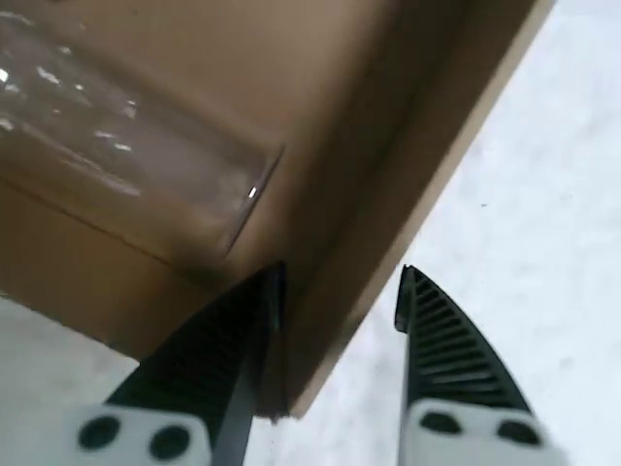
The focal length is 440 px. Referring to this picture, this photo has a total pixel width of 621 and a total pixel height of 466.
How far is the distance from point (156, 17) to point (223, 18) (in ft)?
0.069

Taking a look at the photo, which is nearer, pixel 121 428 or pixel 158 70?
pixel 121 428

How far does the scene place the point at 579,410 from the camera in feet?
0.587

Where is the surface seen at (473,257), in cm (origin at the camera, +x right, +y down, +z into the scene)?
(5.8, 0.9, 16.4)

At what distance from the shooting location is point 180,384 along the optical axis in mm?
89

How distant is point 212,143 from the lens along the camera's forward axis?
0.148m

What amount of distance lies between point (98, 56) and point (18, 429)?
14.7cm

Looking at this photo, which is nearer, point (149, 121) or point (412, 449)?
point (412, 449)

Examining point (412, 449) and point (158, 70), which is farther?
point (158, 70)

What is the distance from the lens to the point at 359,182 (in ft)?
0.510

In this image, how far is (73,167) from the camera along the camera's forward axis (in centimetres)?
14.6

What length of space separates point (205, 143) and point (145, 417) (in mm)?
96

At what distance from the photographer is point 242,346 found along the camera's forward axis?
10.2 cm

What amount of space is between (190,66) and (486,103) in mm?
94

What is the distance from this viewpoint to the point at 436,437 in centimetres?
7.4

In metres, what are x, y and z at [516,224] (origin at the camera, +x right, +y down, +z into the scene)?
(0.073, -0.003, 0.162)

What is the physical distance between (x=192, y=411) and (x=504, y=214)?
12.7cm

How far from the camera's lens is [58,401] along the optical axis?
17.1 centimetres

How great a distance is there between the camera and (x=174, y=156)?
0.486 feet

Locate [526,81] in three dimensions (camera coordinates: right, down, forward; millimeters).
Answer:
(72, -53, 152)

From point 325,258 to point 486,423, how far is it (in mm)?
91
